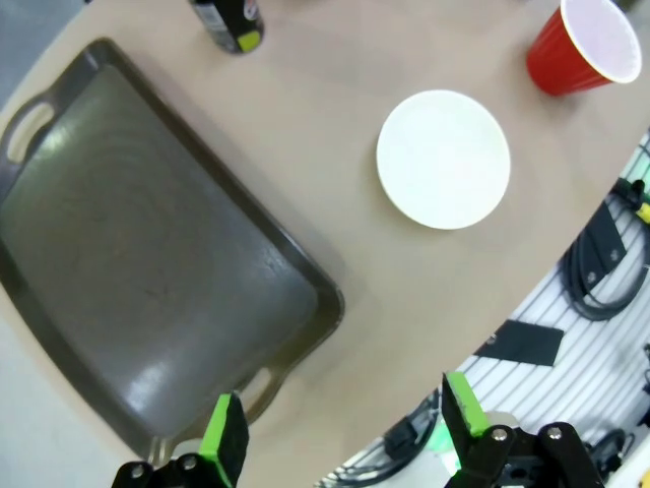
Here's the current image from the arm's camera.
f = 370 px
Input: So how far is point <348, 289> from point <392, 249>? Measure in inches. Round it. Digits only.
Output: 2
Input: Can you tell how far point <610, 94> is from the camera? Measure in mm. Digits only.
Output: 291
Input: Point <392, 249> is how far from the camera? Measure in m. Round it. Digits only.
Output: 0.32
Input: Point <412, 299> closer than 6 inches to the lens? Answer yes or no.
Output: no
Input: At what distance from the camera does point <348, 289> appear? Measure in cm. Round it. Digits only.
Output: 33
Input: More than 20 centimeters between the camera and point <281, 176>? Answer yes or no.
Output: yes
